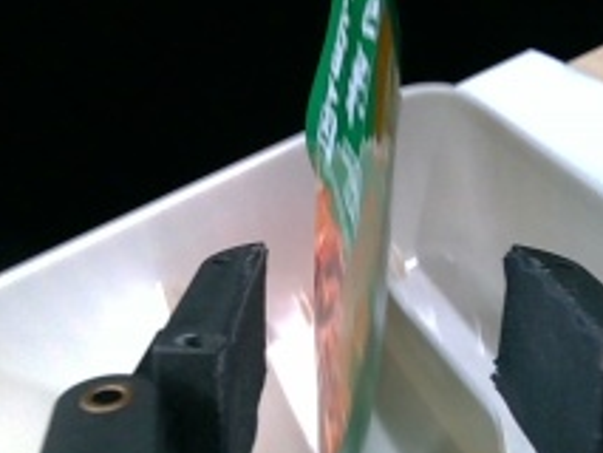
Of the point at [426, 89] and the point at [573, 414], the camera is closer to the point at [573, 414].
The distance from the camera to the point at [601, 49] exceeds that to the tray at [519, 162] by 8.9 in.
The depth of the point at [21, 222] is 38.5 in.
In camera coordinates, the point at [488, 335] has a depth of 10.7 in.
